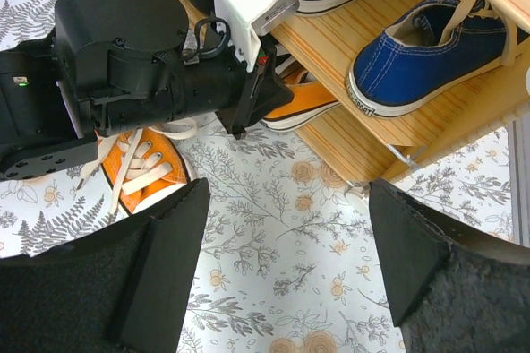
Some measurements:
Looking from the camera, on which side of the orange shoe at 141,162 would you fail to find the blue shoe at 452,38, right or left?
left
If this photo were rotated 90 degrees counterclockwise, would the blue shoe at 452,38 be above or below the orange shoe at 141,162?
above
